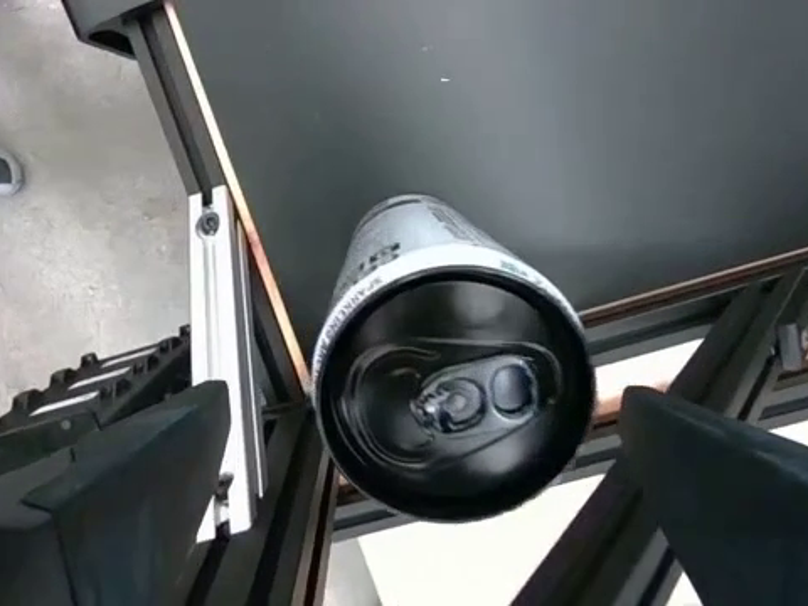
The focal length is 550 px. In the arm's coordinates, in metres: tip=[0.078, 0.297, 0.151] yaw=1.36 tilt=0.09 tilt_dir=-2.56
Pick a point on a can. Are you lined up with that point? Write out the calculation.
Can: at (453, 372)
Where the gripper would land: (427, 401)
Gap right in the picture ≈ 0.005 m
Gap up in the picture ≈ 0.006 m
Picture right, in the arm's axes = (cos(yaw), sin(yaw)) = (cos(1.36), sin(1.36)) = (0.209, 0.978)
Picture up, in the arm's axes = (-sin(yaw), cos(yaw)) = (-0.978, 0.209)
Move = gap right × picture right + gap up × picture up = 0.005 × (0.209, 0.978) + 0.006 × (-0.978, 0.209) = (-0.005, 0.006) m
Goal = tip + move = (0.078, 0.297) + (-0.005, 0.006) = (0.073, 0.303) m
Distance to move = √((-0.005)² + 0.006²) = 0.008 m
Lined up (within 0.02 m)? 0.008 < 0.02, so yes
